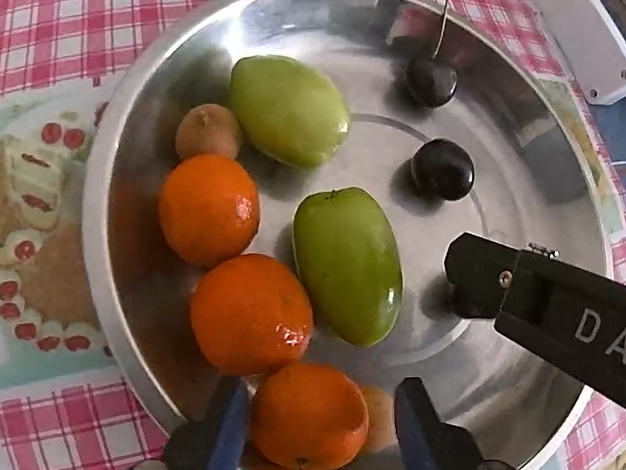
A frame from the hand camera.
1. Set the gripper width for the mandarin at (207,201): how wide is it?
~3.3 cm.
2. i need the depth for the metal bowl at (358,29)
~18.6 cm.
